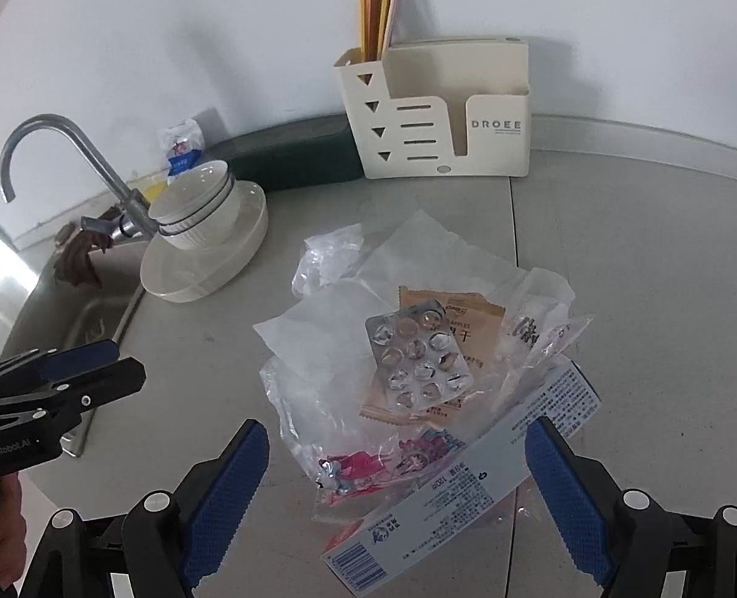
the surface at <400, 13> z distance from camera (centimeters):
35.1
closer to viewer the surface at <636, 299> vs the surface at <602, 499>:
surface at <602, 499>
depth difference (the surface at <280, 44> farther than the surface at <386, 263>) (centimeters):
7.7
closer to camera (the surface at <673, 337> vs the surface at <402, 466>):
surface at <402, 466>
